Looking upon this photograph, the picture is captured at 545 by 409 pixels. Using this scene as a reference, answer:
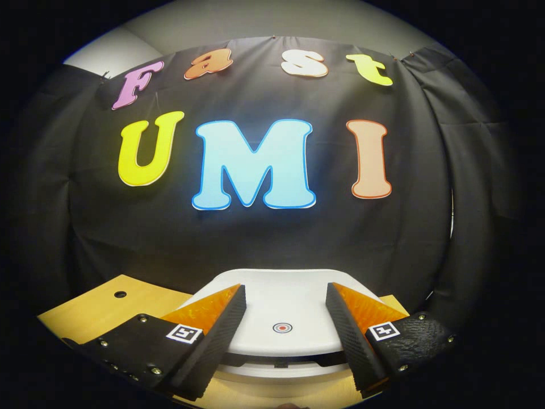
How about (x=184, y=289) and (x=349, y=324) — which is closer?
(x=349, y=324)

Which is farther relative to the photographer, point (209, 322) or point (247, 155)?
point (247, 155)

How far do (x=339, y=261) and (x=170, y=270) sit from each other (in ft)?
1.875

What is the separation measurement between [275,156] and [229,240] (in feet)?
0.981

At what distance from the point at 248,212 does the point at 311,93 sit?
0.485 meters

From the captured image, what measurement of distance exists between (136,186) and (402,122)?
3.265 feet

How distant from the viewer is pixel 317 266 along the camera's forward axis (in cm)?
50.7

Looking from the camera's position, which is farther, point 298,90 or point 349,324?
point 298,90

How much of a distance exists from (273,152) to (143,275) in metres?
0.695

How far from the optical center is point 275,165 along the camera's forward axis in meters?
0.479

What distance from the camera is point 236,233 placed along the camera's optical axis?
500 mm

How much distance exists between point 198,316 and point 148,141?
2.139 ft

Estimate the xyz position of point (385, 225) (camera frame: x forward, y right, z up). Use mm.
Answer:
(505, 368, -76)

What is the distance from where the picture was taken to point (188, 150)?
491mm

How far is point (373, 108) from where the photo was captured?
48.3 centimetres

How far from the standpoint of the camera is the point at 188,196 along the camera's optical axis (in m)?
0.495

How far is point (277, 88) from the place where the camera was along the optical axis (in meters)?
0.487

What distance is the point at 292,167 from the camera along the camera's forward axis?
0.479 m

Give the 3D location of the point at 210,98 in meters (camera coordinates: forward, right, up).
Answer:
(0.489, -0.218, 0.407)

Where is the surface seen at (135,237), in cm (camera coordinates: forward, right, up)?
(50.5, -50.2, -12.7)

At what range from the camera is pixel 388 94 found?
0.481 m
